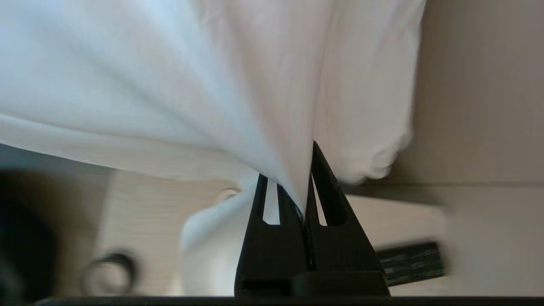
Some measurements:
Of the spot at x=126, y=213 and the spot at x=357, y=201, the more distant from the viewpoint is the spot at x=357, y=201.
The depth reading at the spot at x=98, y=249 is 35cm.
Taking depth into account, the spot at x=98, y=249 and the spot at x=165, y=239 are 9cm apart.
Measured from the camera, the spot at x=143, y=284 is 35cm away.
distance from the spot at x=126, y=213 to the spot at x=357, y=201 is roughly 32cm
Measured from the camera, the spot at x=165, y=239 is 36cm away.
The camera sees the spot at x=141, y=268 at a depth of 35cm.
